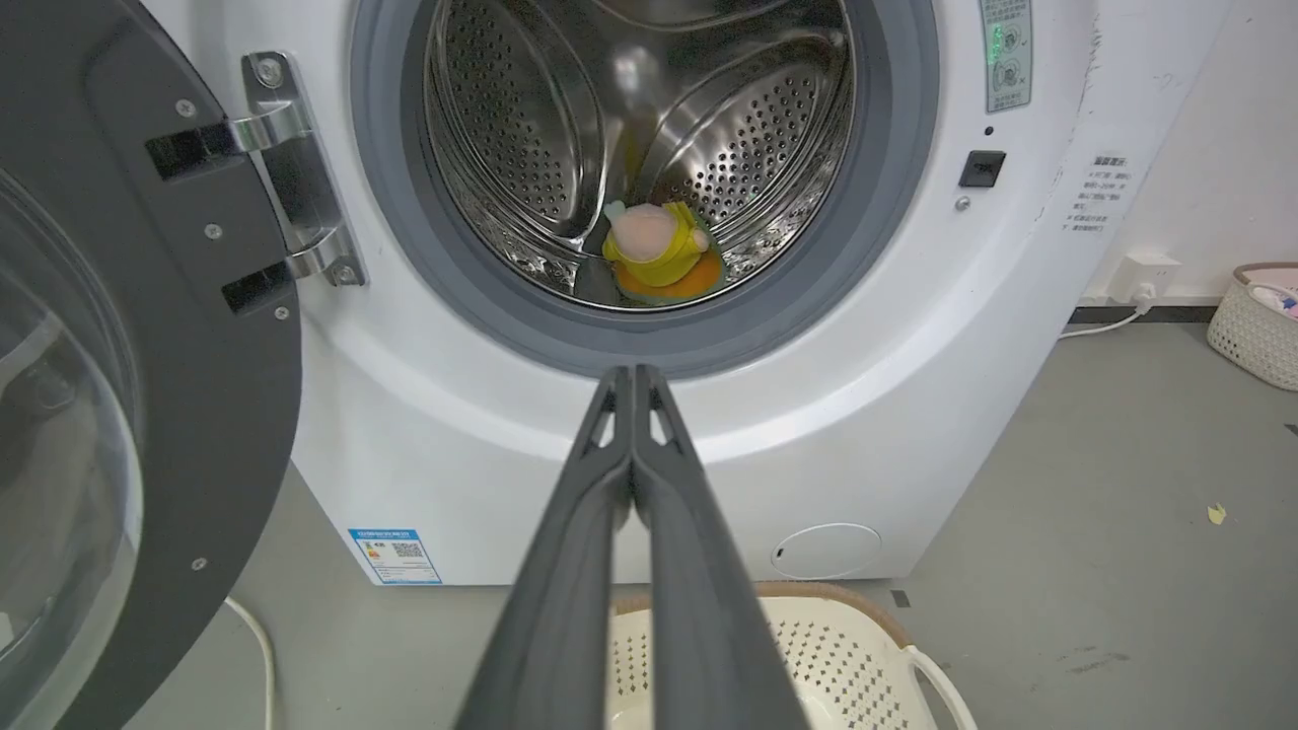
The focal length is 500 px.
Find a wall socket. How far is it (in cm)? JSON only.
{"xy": [1147, 267], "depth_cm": 88.3}
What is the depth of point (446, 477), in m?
0.436
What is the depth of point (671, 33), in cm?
57.5
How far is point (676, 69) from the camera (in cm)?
59.9
